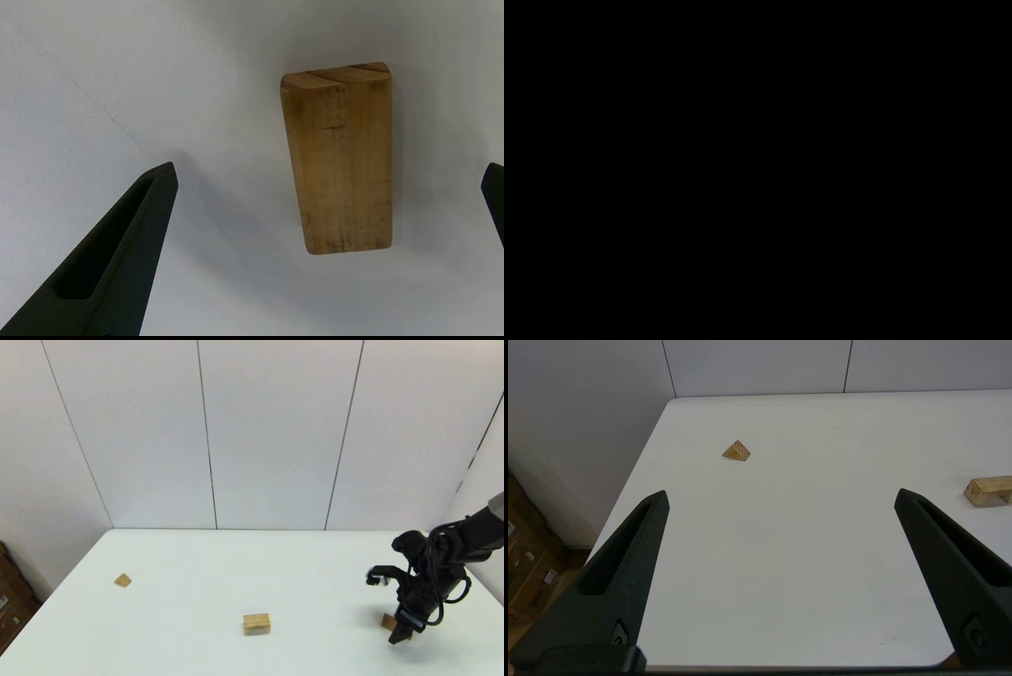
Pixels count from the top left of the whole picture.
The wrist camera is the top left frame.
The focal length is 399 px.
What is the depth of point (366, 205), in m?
0.121
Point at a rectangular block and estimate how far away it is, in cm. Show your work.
Position in the image: (341, 155)
Opposite edges: (291, 166), (392, 154)
Apparent size = sqrt((392 - 291)**2 + (166 - 154)**2) = 102 px
Real size ~ 2.9 cm
Depth = focal length * real size / apparent size = 399 * 2.9 / 102 = 11.3 cm
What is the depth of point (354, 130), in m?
0.108
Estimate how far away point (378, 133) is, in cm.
10.9
